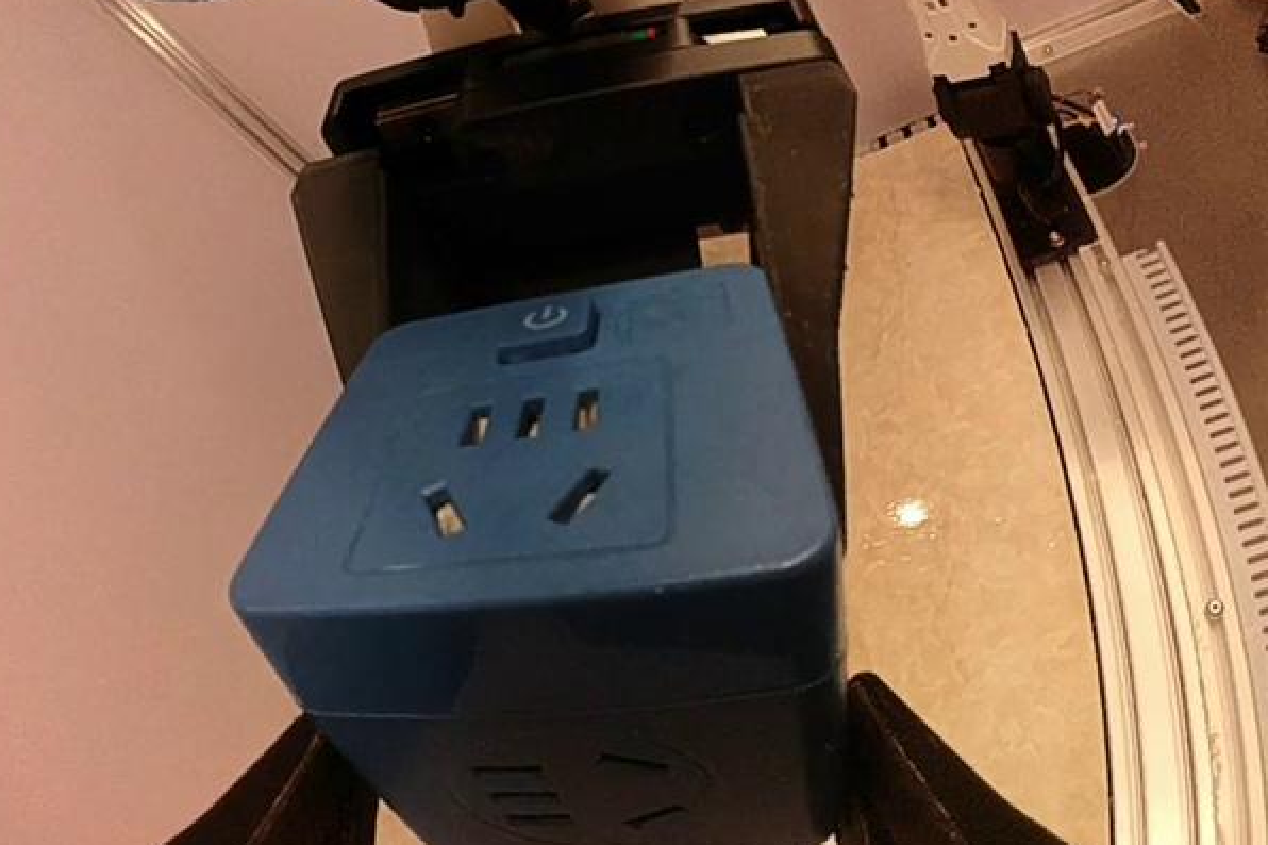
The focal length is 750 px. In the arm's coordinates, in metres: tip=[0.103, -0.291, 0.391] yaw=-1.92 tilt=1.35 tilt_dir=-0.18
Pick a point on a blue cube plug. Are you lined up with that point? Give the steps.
Blue cube plug: at (545, 560)
Spot straight below the gripper: (598, 719)
Gap right in the picture: about 0.024 m (as if seen from straight overhead; perspective puts the point's pixel left of the landing spot)
Gap up in the picture: about -0.003 m
Picture right, in the arm's axes = (cos(yaw), sin(yaw)) = (cos(-1.92), sin(-1.92)) = (-0.342, -0.940)
Picture up, in the arm's axes = (-sin(yaw), cos(yaw)) = (0.940, -0.342)
Move = gap right * picture right + gap up * picture up = 0.024 * (-0.342, -0.940) + (-0.003) * (0.940, -0.342) = (-0.011, -0.022) m
Goal = tip + move = (0.103, -0.291) + (-0.011, -0.022) = (0.092, -0.313) m
Distance to move = sqrt((-0.011)^2 + (-0.022)^2) = 0.025 m
Lined up (within 0.02 m)? 0.025 >= 0.02, so no
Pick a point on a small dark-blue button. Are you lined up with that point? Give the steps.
Small dark-blue button: at (543, 324)
Spot straight below the gripper: (598, 719)
Gap right in the picture: about 0.020 m (as if seen from straight overhead; perspective puts the point's pixel left of the landing spot)
Gap up in the picture: about 0.034 m
Picture right, in the arm's axes = (cos(yaw), sin(yaw)) = (cos(-1.92), sin(-1.92)) = (-0.342, -0.940)
Picture up, in the arm's axes = (-sin(yaw), cos(yaw)) = (0.940, -0.342)
Move = gap right * picture right + gap up * picture up = 0.020 * (-0.342, -0.940) + 0.034 * (0.940, -0.342) = (0.025, -0.030) m
Goal = tip + move = (0.103, -0.291) + (0.025, -0.030) = (0.128, -0.321) m
Distance to move = sqrt(0.025^2 + (-0.030)^2) = 0.039 m
Lined up (within 0.02 m)? 0.039 >= 0.02, so no
